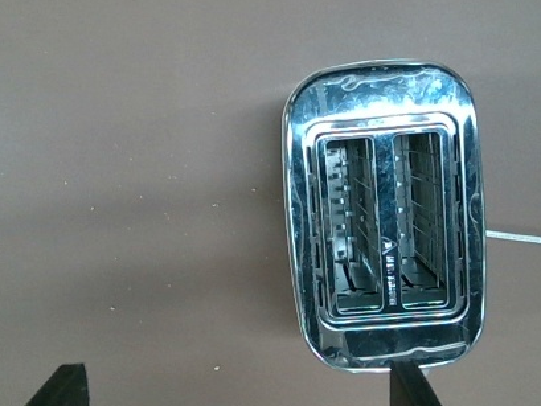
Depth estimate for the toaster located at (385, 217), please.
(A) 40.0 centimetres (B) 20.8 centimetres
(A) 40.0 centimetres
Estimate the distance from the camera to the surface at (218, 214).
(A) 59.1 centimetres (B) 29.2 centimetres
(A) 59.1 centimetres
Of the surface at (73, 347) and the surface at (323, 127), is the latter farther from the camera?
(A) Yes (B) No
(B) No
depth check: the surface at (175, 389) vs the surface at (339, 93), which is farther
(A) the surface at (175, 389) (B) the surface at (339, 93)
(A) the surface at (175, 389)
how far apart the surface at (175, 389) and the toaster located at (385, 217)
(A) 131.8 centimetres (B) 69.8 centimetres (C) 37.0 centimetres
(C) 37.0 centimetres
